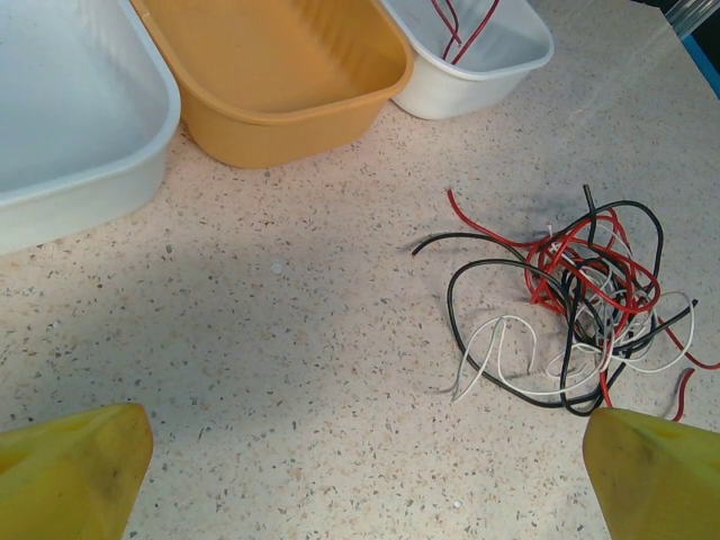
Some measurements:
- what depth is the surface at <368, 126> at
Measure in mm.
= 322
- Give the depth of the surface at <228, 316> relative to the camera. Measure in mm.
= 251
- dist the surface at <502, 371> to the surface at <239, 376> in mm?
= 173
- Could you estimate how far the surface at <502, 371> is from the camera in mm?
= 297
